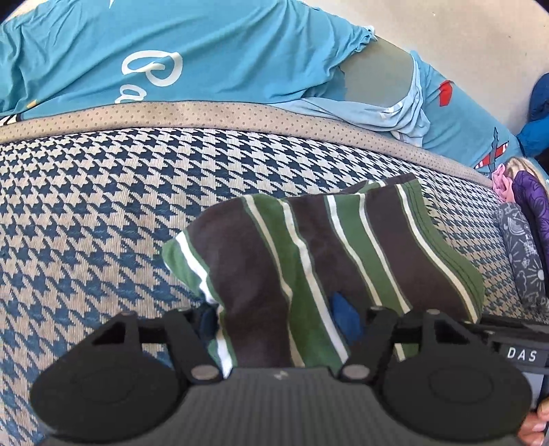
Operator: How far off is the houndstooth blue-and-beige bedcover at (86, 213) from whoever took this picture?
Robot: 6.2 inches.
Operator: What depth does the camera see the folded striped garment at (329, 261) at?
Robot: 6.9 inches.
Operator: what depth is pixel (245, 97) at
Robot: 10.9 inches.
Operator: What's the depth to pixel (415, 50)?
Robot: 12.7 inches.
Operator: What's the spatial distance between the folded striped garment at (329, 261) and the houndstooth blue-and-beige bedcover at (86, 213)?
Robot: 7.5 inches.
